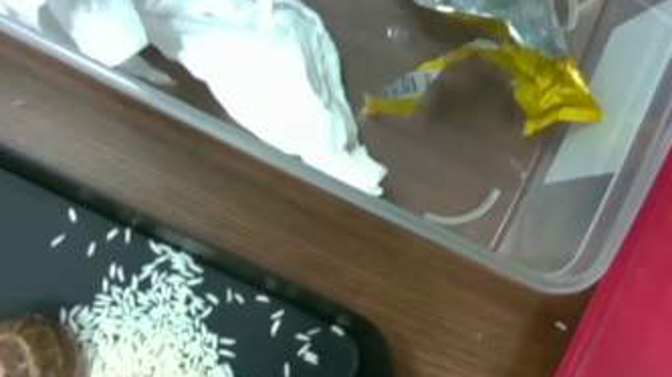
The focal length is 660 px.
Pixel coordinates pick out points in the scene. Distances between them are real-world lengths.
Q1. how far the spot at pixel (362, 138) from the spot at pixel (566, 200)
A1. 9.8cm.

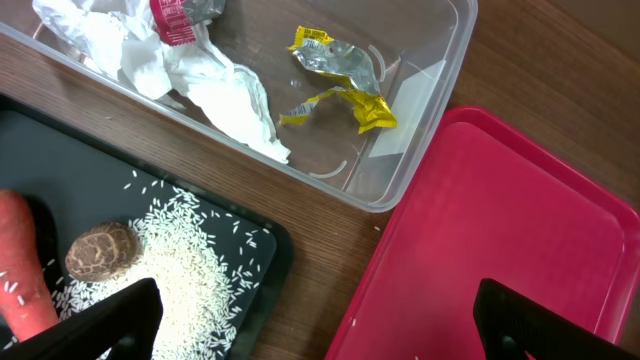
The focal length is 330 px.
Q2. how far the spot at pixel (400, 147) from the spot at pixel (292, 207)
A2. 11.4cm.

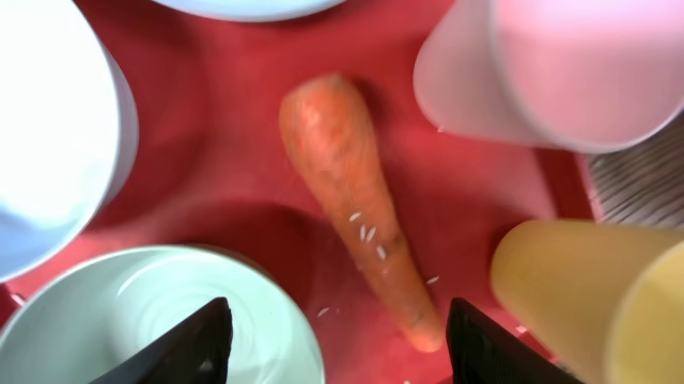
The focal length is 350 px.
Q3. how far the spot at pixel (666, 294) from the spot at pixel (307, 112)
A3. 13.9cm.

